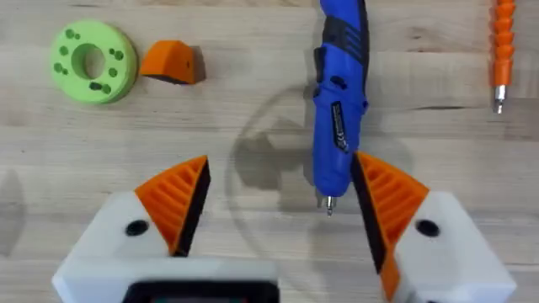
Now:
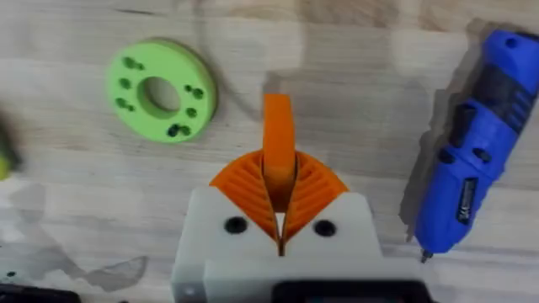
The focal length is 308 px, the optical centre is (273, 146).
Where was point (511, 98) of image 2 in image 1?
[343, 31]
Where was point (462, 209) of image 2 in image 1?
[338, 135]
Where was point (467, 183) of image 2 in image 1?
[334, 109]
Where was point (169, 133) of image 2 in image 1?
[92, 88]
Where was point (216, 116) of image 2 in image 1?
[137, 83]
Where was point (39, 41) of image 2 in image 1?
[7, 30]
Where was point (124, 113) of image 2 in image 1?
[59, 77]
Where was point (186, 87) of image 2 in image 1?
[110, 50]
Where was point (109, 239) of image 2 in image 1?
[25, 231]
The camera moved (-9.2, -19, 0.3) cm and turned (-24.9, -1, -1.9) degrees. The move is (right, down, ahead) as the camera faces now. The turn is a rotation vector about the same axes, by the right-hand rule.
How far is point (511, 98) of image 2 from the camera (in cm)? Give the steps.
In image 1: (343, 31)
Lens distortion: small
With the camera's turn undone = (343, 31) rotated by (24.9, 1, 1.9) degrees = (381, -163)
Disparity in y = -163 - 98 = -261 px
Pixels from centre = -163 - 146 = -309 px
Depth = (focal length × move down - pixels from centre × move ahead) / disparity = (308 × (-19) - (-309) × 0.3) / (-261) = (-5852 - (-92.7)) / (-261) = -5759.3 / (-261) = 22.1 cm
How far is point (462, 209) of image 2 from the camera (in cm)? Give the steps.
In image 1: (338, 135)
Lens distortion: small
With the camera's turn undone = (338, 135) rotated by (24.9, 1, 1.9) degrees = (355, -8)
Disparity in y = -8 - 209 = -217 px
Pixels from centre = -8 - 146 = -154 px
Depth = (focal length × move down - pixels from centre × move ahead) / disparity = (308 × (-19) - (-154) × 0.3) / (-217) = (-5852 - (-46.2)) / (-217) = -5805.8 / (-217) = 26.8 cm
